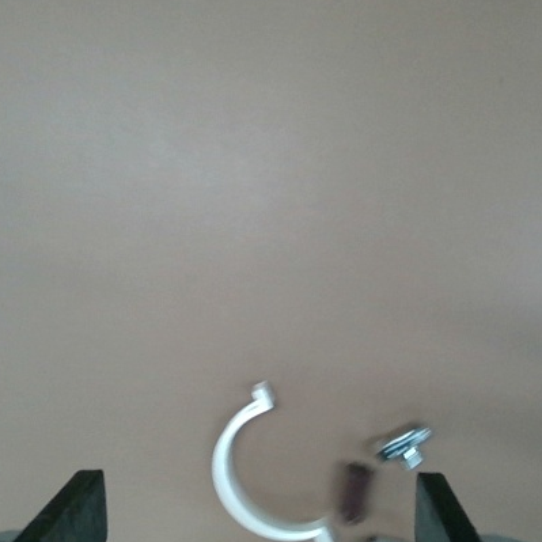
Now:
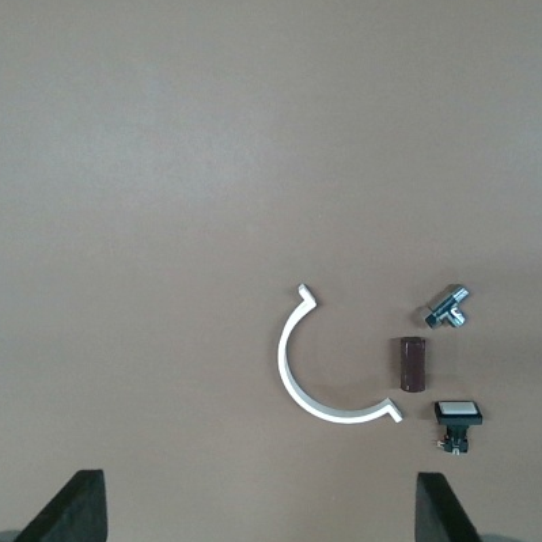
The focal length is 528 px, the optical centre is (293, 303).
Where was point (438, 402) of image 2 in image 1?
[370, 539]
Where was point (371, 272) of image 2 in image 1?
[336, 388]
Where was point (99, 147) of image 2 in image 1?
[92, 189]
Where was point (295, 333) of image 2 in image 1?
[244, 429]
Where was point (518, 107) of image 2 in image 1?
[525, 264]
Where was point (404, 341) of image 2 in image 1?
[351, 467]
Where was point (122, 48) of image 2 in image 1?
[141, 99]
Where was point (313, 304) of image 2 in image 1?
[269, 406]
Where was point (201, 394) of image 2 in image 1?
[132, 464]
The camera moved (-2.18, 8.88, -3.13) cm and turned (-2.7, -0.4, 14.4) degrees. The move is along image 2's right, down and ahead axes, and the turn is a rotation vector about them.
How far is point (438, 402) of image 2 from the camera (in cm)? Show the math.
Same point in image 1: (370, 539)
Lens distortion: small
Without the rotation = (370, 539) rotated by (2.7, 0.4, -14.4) degrees = (425, 484)
Parallax in y = 484 − 402 = 82 px
Pixels from centre = 484 − 303 = 181 px
Depth = (focal length × move down − pixels from centre × move ahead) / parallax = (528 × 8.88 − 181 × (-3.13)) / 82 = (4688.64 − (-566.53)) / 82 = 5255.17 / 82 = 64.1 cm
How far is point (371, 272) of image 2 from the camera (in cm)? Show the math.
Same point in image 1: (336, 388)
Lens distortion: small
Without the rotation = (336, 388) rotated by (2.7, 0.4, -14.4) degrees = (356, 349)
Parallax in y = 349 − 272 = 77 px
Pixels from centre = 349 − 303 = 46 px
Depth = (focal length × move down − pixels from centre × move ahead) / parallax = (528 × 8.88 − 46 × (-3.13)) / 77 = (4688.64 − (-143.98)) / 77 = 4832.62 / 77 = 62.8 cm
